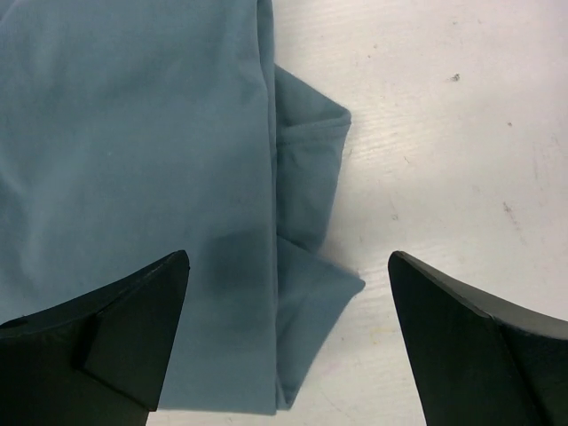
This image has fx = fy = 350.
### Need depth of the spot at pixel 228,293 from the camera.
Options: 18.8 cm | 45.3 cm | 29.2 cm
18.8 cm

### Tell me the distance between the camera and the spot at pixel 37,149.
Options: 10.5 cm | 32.0 cm | 18.3 cm
18.3 cm

### Is the spot at pixel 100,399 nearer than 20 cm to the camera or not?
Options: No | Yes
Yes

### How far off is the spot at pixel 449,366 from whoever took this picture?
Options: 3.2 cm | 5.5 cm | 9.4 cm
9.4 cm

### Using depth, how far is the spot at pixel 100,399 from the spot at pixel 228,293?
Options: 6.1 cm | 10.7 cm
10.7 cm

### Tell me if the spot at pixel 172,51 is beyond 24 cm from the camera.
Options: Yes | No
No

